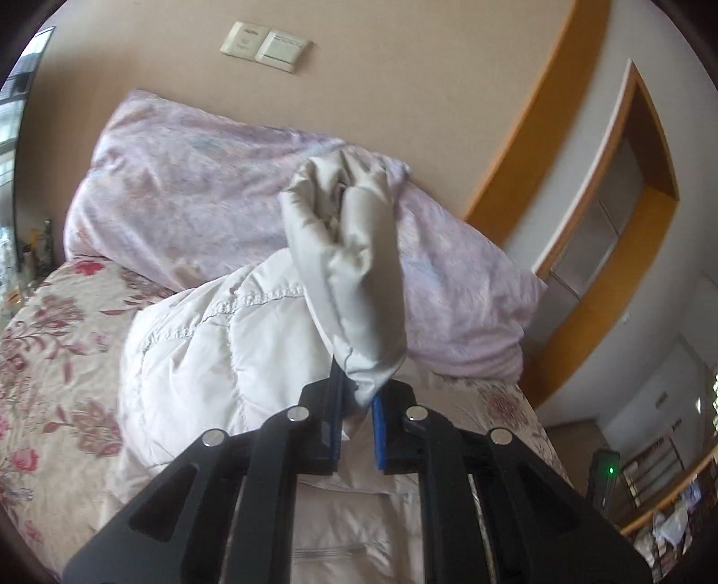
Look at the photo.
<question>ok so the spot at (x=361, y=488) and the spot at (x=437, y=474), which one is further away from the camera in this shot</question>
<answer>The spot at (x=361, y=488)</answer>
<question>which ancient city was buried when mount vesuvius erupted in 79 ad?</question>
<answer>pompeii was buried by the eruption, along with nearby towns like herculaneum.</answer>
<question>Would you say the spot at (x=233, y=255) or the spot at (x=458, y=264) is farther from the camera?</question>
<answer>The spot at (x=458, y=264)</answer>
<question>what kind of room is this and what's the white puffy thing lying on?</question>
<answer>it's a bedroom, and the white puffy thing is on a bed with a floral cover.</answer>
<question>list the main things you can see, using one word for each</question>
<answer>jacket, pillow, bed, wall, gripper</answer>
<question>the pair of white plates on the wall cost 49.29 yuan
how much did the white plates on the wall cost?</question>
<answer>49.29 yuan</answer>
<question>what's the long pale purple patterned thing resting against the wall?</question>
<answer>it's a long pillow with a soft purple pattern.</answer>
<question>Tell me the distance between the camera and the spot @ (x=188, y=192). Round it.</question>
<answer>40 centimetres</answer>
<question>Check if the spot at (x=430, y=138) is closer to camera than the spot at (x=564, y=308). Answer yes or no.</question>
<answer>Yes</answer>
